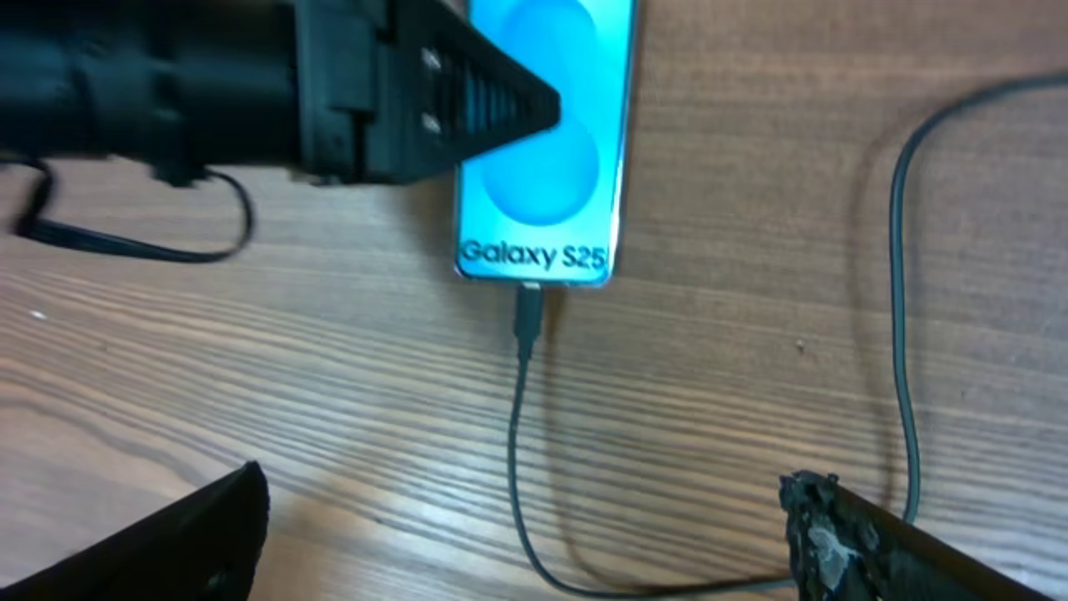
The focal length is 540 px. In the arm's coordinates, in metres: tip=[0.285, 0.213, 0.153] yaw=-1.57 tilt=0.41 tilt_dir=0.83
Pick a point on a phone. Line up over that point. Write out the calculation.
Phone: pixel (539, 191)
Going straight down, the gripper lands at: (638, 321)
Gap right in the picture: about -0.046 m
Gap up in the picture: about 0.060 m
Picture right, in the arm's axes = (cos(yaw), sin(yaw)) = (cos(-1.57), sin(-1.57)) = (0.001, -1.000)
Picture up, in the arm's axes = (-sin(yaw), cos(yaw)) = (1.000, 0.001)
Move = gap right * picture right + gap up * picture up = -0.046 * (0.001, -1.000) + 0.060 * (1.000, 0.001) = (0.060, 0.046) m
New position = tip + move = (0.285, 0.213) + (0.060, 0.046) = (0.345, 0.259) m
Length of the move = sqrt(0.060^2 + 0.046^2) = 0.076 m
Lined up before moving (within 0.02 m)? 0.076 >= 0.02, so no
